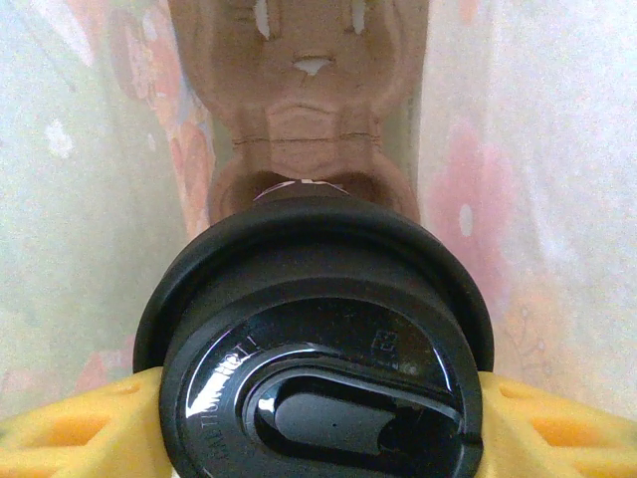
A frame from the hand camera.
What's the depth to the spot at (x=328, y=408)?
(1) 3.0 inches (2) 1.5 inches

1

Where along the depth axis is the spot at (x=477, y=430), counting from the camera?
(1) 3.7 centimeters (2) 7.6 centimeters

2

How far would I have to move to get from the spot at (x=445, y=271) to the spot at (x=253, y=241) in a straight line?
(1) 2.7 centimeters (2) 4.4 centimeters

2

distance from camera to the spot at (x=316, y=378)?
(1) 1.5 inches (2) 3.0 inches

2

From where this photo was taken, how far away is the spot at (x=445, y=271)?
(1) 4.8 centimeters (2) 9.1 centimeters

2

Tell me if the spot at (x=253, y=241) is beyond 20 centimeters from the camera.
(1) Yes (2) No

2

